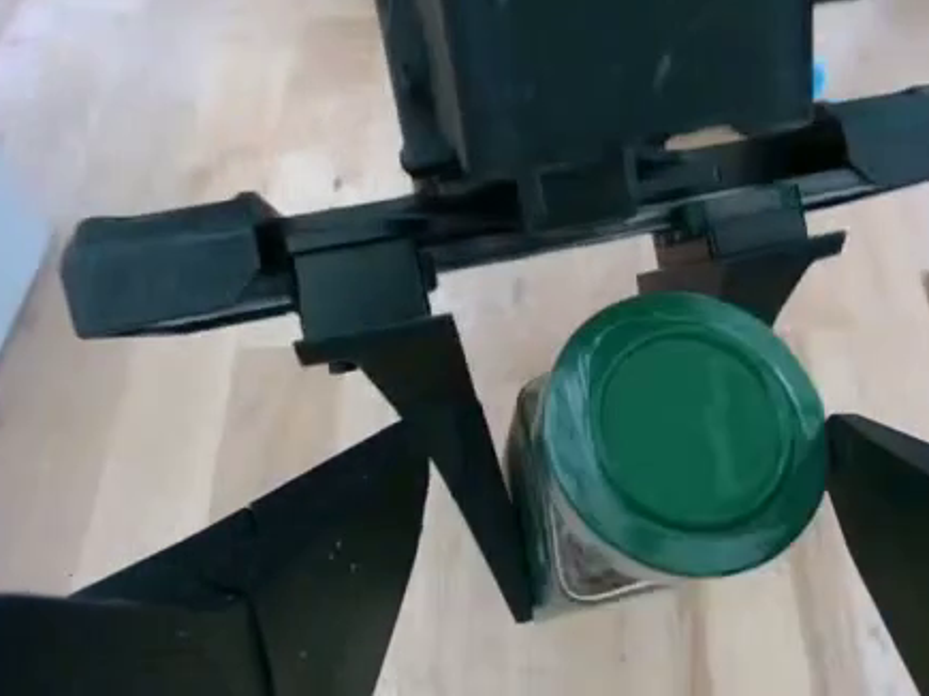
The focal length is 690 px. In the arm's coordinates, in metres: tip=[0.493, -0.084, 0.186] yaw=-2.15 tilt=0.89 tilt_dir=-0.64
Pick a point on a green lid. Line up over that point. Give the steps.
Green lid: pixel (690, 430)
Where the gripper would land: (620, 439)
Error right in the picture ~ 0.009 m
Error up in the picture ~ -0.003 m
Picture right, in the arm's axes = (cos(yaw), sin(yaw)) = (cos(-2.15), sin(-2.15)) = (-0.547, -0.837)
Picture up, in the arm's axes = (-sin(yaw), cos(yaw)) = (0.837, -0.547)
Move = error right * picture right + error up * picture up = 0.009 * (-0.547, -0.837) + (-0.003) * (0.837, -0.547) = (-0.007, -0.006) m
Goal = tip + move = (0.493, -0.084) + (-0.007, -0.006) = (0.486, -0.090) m
Distance to move = sqrt((-0.007)**2 + (-0.006)**2) = 0.009 m
Lined up before the move (within 0.02 m)? 0.009 < 0.02, so yes
